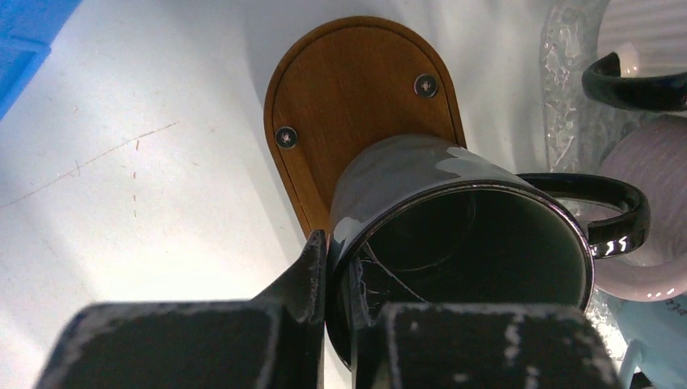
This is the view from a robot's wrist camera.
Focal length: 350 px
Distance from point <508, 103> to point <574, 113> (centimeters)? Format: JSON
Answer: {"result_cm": 4.3}
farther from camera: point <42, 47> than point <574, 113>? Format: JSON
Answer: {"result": false}
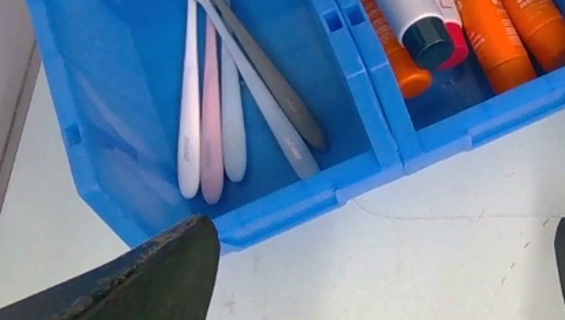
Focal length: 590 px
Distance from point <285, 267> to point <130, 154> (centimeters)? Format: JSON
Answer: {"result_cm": 11.7}
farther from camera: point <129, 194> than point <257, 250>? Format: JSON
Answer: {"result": false}
